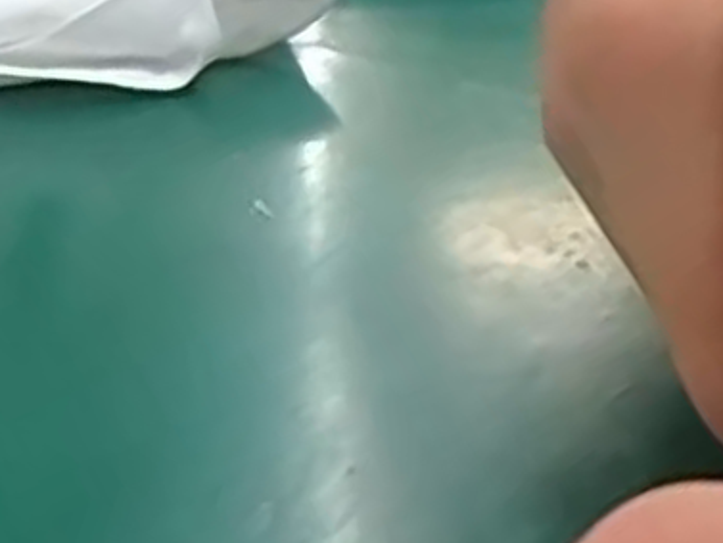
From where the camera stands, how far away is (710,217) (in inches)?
4.40

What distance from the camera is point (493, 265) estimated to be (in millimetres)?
184

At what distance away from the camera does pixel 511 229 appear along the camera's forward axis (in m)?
0.19

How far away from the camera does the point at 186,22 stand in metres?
0.23

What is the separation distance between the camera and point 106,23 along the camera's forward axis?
0.23m

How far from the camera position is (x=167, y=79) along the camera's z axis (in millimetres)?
234

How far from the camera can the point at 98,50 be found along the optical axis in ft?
0.76
